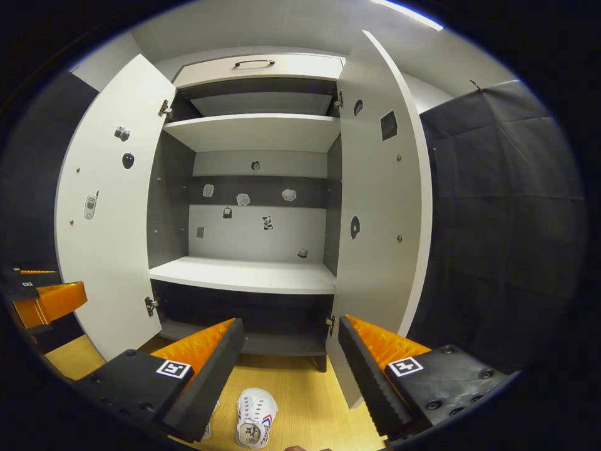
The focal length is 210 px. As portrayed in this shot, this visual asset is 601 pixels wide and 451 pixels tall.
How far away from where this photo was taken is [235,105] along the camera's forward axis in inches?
22.41

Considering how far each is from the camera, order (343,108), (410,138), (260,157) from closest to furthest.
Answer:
(410,138), (343,108), (260,157)

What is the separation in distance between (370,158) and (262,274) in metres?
0.399

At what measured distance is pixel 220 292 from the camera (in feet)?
2.284

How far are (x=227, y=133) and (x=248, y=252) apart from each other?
45.2 cm

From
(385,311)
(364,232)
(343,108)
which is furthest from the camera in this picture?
(343,108)

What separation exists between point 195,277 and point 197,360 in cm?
39.3

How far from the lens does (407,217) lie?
7.40 inches

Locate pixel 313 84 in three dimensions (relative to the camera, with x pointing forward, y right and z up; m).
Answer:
(0.451, 0.048, 0.472)

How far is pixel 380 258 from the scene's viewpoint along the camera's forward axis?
0.788ft

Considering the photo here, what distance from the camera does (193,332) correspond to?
42.7 centimetres

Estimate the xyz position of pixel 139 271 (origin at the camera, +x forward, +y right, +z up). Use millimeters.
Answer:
(350, -383, -123)

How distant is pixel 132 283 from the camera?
12.45 inches

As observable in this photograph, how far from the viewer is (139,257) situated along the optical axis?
357mm

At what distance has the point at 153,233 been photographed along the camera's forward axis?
0.429 m

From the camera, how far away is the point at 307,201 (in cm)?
68.3

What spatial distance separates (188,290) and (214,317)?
17.8cm

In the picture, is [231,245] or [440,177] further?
[440,177]

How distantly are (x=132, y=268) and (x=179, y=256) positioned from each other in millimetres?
247

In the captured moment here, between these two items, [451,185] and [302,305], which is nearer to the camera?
[302,305]

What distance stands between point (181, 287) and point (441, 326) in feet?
3.891

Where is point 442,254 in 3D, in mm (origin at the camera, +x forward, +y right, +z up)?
(823, 728, -161)

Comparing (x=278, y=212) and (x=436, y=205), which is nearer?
(x=278, y=212)
